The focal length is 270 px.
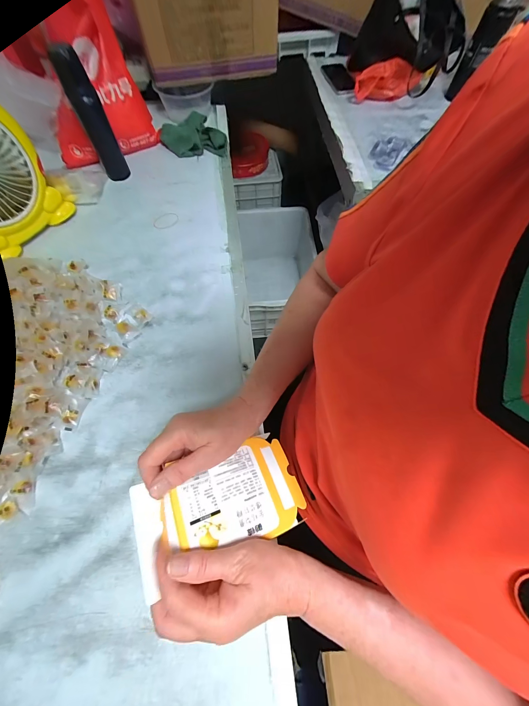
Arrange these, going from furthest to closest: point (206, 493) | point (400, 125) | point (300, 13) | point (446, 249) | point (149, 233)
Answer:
point (300, 13) > point (400, 125) > point (149, 233) > point (206, 493) > point (446, 249)

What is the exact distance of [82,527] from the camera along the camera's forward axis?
1.177ft

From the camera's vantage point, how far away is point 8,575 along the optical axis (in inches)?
13.16

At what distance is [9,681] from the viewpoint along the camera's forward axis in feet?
0.969

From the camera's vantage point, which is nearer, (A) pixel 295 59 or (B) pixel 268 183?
(A) pixel 295 59

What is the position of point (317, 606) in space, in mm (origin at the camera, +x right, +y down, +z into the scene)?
(46, 217, 229)

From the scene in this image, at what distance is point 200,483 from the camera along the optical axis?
0.281 metres

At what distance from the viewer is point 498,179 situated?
139 mm

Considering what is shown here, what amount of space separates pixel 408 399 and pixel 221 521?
8.39 inches

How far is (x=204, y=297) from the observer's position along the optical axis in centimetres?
52.3

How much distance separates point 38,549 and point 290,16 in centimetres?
145.9

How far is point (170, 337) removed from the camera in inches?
19.04

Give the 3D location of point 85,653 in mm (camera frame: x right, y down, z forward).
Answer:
(-206, 344, 308)

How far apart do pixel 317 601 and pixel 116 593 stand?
0.852 feet

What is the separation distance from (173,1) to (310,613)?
0.995m

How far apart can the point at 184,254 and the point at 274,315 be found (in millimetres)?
540

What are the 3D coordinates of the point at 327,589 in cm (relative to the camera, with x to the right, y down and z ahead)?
(5.6, 20.7, 23.6)

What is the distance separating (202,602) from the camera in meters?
0.216

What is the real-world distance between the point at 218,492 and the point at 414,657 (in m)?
0.204

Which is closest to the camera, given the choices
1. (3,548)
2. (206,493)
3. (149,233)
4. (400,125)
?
(206,493)

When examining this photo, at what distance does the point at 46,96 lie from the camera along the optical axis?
0.596 m

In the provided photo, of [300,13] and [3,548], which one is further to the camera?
[300,13]

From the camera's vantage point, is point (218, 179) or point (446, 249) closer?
point (446, 249)
